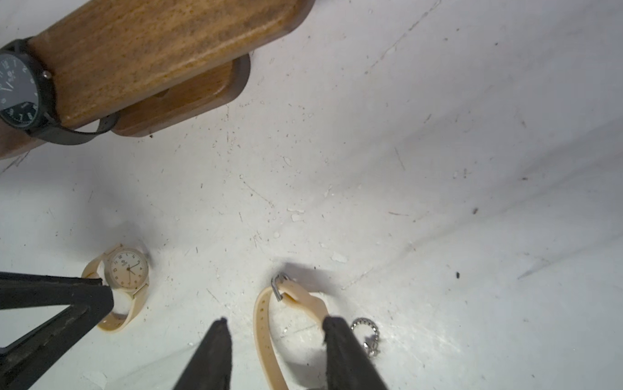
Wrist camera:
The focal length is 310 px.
- Find the distance between point (206, 159) and the camera. Roughly is fine.
- 22 cm
- Compare point (375, 62) with point (188, 304): which one is closer to the camera?
- point (375, 62)
- Range to point (122, 247)? Roughly is fine.
- 22 cm
- Looking at this photo, what's the depth of point (98, 372)? Roughly is fine.
- 27 cm
